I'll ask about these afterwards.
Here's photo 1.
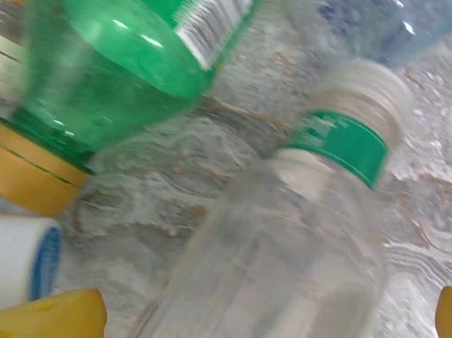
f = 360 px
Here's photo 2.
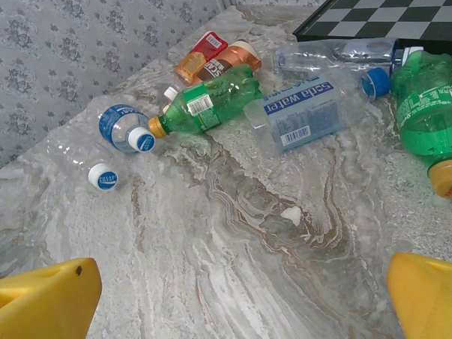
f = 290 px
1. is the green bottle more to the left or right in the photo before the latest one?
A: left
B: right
A
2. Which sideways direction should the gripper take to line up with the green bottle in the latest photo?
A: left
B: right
B
